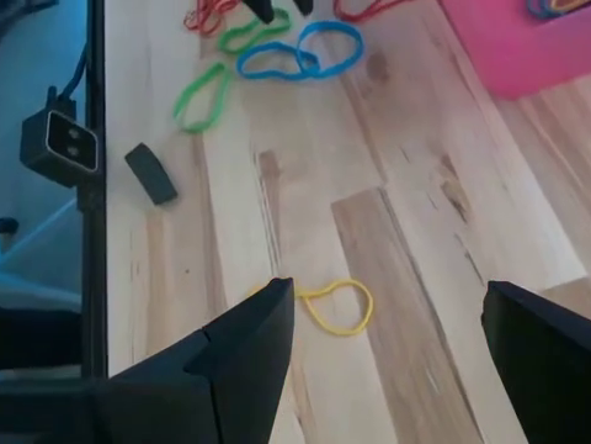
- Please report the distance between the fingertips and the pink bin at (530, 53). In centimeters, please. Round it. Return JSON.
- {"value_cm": 25}
